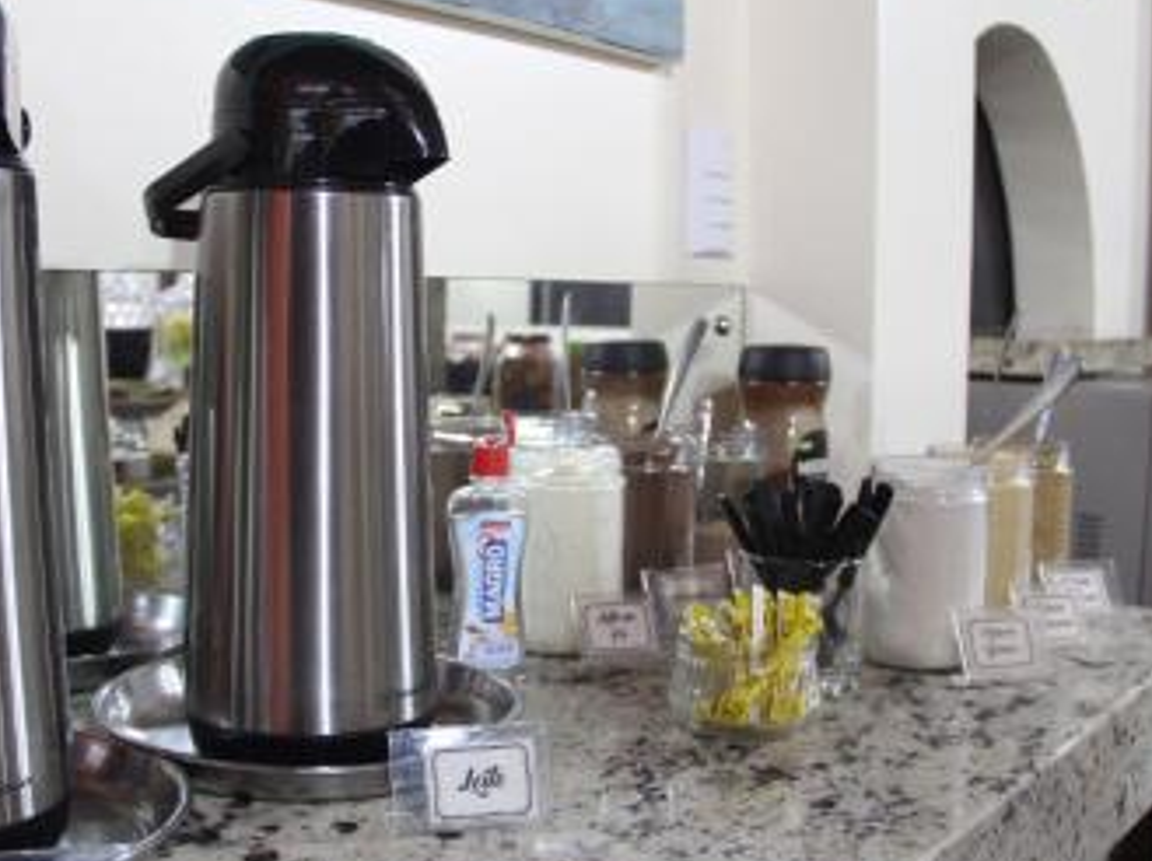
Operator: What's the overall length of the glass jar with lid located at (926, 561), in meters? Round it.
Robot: 0.13 meters
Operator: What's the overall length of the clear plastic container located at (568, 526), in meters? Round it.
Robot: 0.15 meters
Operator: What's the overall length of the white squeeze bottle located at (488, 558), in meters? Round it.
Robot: 0.13 meters
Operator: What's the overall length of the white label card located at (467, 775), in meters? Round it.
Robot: 0.07 meters
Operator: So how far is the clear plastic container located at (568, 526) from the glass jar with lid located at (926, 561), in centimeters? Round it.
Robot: 22 centimeters
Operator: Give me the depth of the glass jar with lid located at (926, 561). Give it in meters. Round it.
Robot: 1.29 meters
